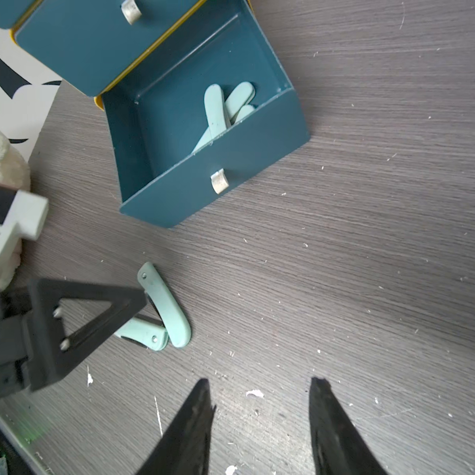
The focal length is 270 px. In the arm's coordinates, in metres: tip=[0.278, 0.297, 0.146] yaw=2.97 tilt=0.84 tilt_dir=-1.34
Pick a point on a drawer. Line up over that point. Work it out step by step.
Drawer: pixel (218, 50)
Where the gripper would land: (337, 355)
Offset right in the picture ≈ -0.118 m
Offset up in the picture ≈ 0.322 m
Picture right, in the arm's axes = (cos(yaw), sin(yaw)) = (cos(2.97), sin(2.97)) = (-0.985, 0.171)
Picture up, in the arm's axes = (-sin(yaw), cos(yaw)) = (-0.171, -0.985)
Move = offset right · picture right + offset up · picture up = -0.118 · (-0.985, 0.171) + 0.322 · (-0.171, -0.985) = (0.061, -0.337) m
Target = tip + move = (0.278, 0.297) + (0.061, -0.337) = (0.339, -0.040) m
Distance to move = √(0.061² + (-0.337)²) = 0.342 m
Lined up before moving (within 0.02 m)? 0.342 ≥ 0.02, so no
